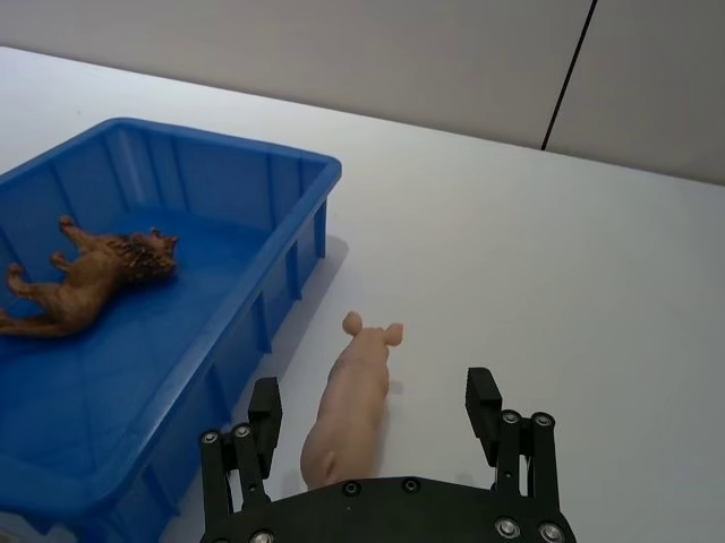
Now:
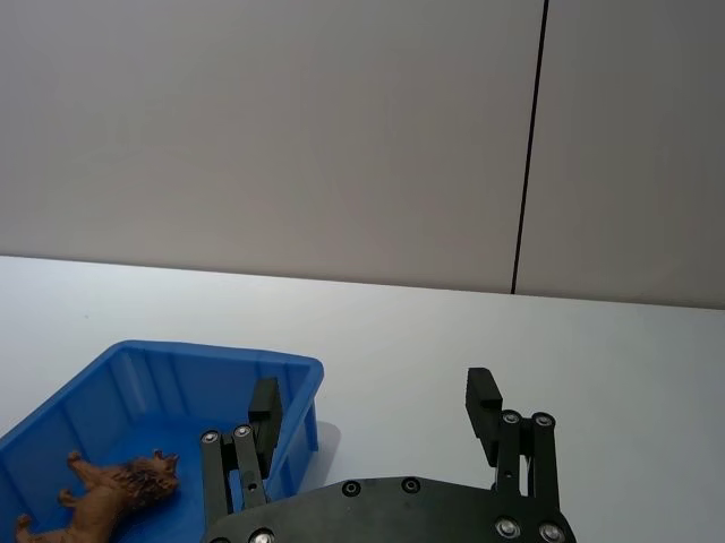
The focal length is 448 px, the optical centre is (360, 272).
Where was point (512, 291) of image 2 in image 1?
[543, 147]
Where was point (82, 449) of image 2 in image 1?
[74, 216]
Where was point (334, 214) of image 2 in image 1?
[363, 32]
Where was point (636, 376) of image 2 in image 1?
[660, 240]
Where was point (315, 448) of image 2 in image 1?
[322, 255]
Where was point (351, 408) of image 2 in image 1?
[361, 229]
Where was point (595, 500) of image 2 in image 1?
[600, 336]
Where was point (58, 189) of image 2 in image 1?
out of view
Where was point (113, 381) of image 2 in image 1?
[109, 159]
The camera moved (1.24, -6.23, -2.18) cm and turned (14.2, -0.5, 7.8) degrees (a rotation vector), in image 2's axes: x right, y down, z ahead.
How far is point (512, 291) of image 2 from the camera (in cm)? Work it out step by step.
Same point in image 1: (543, 147)
Lens distortion: small
Corrected for the turn = (543, 147) rotated by (-14.2, 0.5, -7.8) degrees = (529, 238)
Disparity in y = 238 − 291 = -53 px
Pixels from centre = 238 − 272 = -34 px
Depth = (focal length × move down − pixels from centre × move ahead) ÷ disparity = (448 × (-6.23) − (-34) × (-2.18)) ÷ (-53) = (-2791.04 − 74.12) ÷ (-53) = -2865.16 ÷ (-53) = 54.1 cm
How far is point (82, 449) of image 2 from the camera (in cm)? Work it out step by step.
Same point in image 1: (74, 216)
Lens distortion: small
Corrected for the turn = (74, 216) rotated by (-14.2, 0.5, -7.8) degrees = (79, 367)
Disparity in y = 367 − 449 = -82 px
Pixels from centre = 367 − 272 = 95 px
Depth = (focal length × move down − pixels from centre × move ahead) ÷ disparity = (448 × (-6.23) − 95 × (-2.18)) ÷ (-82) = (-2791.04 − (-207.1)) ÷ (-82) = -2583.94 ÷ (-82) = 31.5 cm
